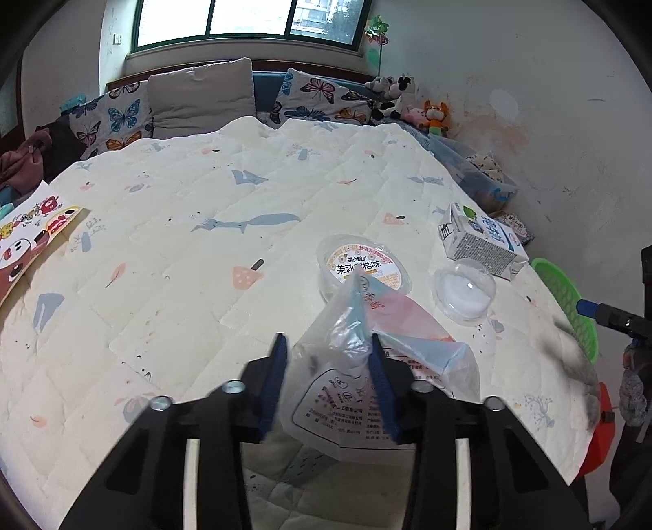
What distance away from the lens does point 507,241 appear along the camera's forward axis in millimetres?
239

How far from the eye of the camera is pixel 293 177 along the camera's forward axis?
300mm

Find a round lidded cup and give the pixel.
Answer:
(362, 265)

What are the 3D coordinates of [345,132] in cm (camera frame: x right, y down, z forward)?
(4.1, -28.7, 43.9)

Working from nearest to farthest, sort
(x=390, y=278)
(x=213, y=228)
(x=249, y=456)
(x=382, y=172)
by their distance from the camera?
(x=249, y=456) → (x=390, y=278) → (x=213, y=228) → (x=382, y=172)

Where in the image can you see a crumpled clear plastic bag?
[359, 367]

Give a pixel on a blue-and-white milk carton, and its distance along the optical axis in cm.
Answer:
[481, 241], 22.7 cm

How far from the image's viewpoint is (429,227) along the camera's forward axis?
0.290 m

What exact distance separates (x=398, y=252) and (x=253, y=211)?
153mm

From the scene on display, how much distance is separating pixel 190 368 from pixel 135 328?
0.183ft

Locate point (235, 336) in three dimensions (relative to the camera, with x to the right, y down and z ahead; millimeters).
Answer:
(-60, 39, 157)

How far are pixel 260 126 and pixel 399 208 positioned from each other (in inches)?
11.48

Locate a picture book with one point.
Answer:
(29,241)

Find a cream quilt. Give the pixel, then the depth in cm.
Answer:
(203, 244), 20.2 cm

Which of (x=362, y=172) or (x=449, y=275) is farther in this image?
(x=362, y=172)

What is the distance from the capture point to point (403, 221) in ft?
0.929

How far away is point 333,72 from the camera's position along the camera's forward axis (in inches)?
56.85

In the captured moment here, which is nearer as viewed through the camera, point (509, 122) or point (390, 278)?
point (390, 278)

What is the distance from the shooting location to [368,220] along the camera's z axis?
10.59 inches

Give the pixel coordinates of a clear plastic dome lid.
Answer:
(465, 294)

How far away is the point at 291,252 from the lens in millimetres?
214

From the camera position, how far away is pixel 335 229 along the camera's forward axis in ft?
0.809

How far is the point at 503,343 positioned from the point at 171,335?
28.4 centimetres
